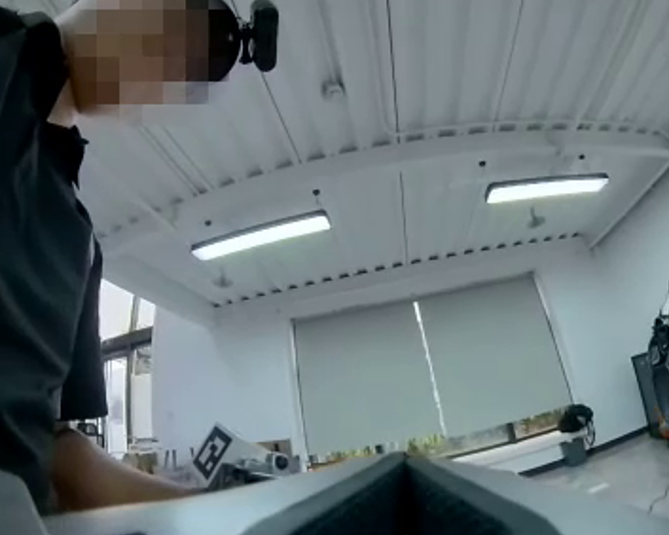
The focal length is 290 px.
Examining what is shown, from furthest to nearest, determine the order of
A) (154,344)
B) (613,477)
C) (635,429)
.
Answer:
(154,344)
(635,429)
(613,477)

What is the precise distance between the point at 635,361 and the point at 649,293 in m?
0.888

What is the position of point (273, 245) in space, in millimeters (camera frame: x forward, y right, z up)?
(3110, -634, 231)

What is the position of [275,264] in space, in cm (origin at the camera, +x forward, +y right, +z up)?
(346.9, -68.8, 3.9)

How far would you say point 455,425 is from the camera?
2.910m

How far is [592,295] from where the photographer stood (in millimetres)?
2918

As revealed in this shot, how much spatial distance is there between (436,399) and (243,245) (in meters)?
2.755

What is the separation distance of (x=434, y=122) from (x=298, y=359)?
3.240 meters

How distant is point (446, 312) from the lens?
357.7 cm

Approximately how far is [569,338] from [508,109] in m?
2.968

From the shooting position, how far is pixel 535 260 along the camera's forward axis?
3374 mm

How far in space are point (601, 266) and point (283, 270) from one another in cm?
446.1

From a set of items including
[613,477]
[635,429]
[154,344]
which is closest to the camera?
[613,477]

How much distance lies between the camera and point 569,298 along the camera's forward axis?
9.921 feet

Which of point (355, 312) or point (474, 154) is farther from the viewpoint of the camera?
point (355, 312)

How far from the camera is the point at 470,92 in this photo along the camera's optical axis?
5.444ft

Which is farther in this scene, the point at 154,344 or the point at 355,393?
the point at 154,344

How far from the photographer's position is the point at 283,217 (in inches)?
106.84

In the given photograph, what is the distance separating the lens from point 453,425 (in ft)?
9.570

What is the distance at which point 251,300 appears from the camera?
4189 mm

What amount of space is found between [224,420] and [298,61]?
4.007 metres

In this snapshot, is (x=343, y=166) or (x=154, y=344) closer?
(x=343, y=166)

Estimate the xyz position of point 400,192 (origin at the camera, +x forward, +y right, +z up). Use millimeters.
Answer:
(2532, 570, 684)
